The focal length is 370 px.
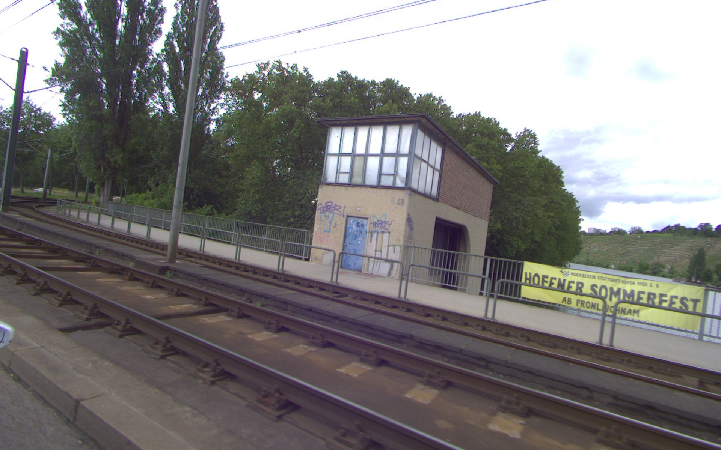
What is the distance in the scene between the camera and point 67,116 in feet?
115

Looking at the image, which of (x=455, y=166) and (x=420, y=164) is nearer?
(x=420, y=164)

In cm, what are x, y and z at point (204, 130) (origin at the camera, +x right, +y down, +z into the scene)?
(-1543, -988, 3631)

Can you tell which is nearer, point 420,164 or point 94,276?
point 94,276

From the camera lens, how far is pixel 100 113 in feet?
110

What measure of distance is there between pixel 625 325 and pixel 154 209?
2477 centimetres

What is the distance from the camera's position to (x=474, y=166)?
18851 mm

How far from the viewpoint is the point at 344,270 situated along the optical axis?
1371 centimetres

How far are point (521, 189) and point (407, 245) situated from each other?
1891 inches

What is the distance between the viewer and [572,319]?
368 inches

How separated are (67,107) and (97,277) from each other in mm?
40662

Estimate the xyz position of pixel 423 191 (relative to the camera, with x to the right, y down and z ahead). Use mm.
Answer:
(2352, -1621, 14144)

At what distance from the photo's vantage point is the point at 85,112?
33.3 m

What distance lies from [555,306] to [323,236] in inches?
328

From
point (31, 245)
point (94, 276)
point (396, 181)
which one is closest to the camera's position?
point (94, 276)

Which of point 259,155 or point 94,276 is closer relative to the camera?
point 94,276

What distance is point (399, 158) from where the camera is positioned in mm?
13074

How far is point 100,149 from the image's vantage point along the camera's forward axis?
120 feet

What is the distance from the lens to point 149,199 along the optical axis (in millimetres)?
29393

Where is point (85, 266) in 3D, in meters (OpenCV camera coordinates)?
(-5.80, 0.62, 7.77)

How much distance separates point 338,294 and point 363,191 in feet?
19.6

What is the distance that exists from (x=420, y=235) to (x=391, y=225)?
151 centimetres

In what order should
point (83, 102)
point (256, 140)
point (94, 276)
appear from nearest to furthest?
point (94, 276)
point (83, 102)
point (256, 140)
